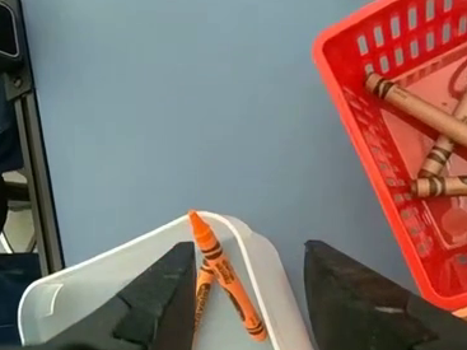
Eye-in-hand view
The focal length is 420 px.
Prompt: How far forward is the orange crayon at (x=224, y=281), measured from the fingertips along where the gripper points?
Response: 6.4 cm

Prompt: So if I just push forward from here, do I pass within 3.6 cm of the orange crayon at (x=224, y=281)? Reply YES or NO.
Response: NO

